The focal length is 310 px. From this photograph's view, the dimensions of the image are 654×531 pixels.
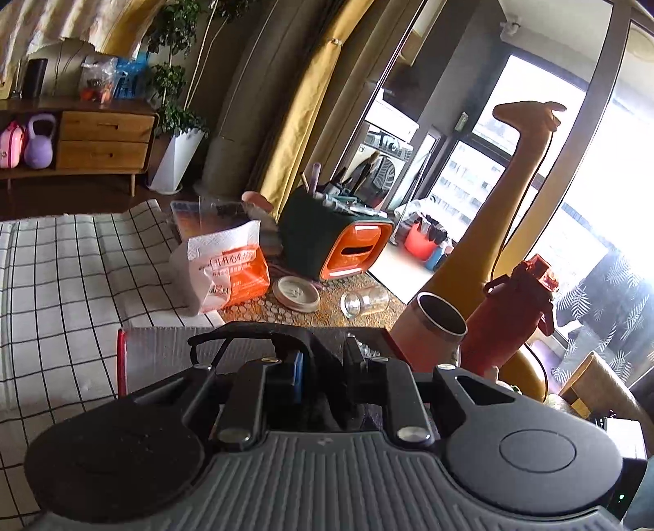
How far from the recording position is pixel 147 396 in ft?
0.23

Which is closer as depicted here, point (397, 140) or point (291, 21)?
point (291, 21)

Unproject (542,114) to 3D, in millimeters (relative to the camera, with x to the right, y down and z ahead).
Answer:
(695, -501, 695)

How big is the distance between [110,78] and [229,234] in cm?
134.4

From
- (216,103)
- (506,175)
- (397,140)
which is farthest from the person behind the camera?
(397,140)

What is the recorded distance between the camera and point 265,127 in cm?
151.3

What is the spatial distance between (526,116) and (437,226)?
1.80 metres

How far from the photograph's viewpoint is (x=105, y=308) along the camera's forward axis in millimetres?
305

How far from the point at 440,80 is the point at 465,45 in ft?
1.42

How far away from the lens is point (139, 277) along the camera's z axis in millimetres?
367

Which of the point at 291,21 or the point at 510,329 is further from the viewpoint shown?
the point at 291,21

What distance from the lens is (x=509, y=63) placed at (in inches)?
77.76

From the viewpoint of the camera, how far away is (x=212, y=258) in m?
0.36

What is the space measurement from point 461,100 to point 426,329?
2.63 metres

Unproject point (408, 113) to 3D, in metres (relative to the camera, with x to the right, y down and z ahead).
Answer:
(0.641, -1.197, 2.047)

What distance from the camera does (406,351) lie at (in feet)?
1.20

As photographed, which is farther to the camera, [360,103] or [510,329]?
[360,103]

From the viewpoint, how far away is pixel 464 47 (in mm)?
1724

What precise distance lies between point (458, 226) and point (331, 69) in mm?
1838

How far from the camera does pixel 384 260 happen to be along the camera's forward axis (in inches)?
88.68

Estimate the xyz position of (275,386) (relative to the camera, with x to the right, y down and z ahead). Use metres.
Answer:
(-0.015, 0.035, 0.089)

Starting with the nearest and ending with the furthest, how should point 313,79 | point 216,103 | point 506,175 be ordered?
point 506,175 → point 313,79 → point 216,103

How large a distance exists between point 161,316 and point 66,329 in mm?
126
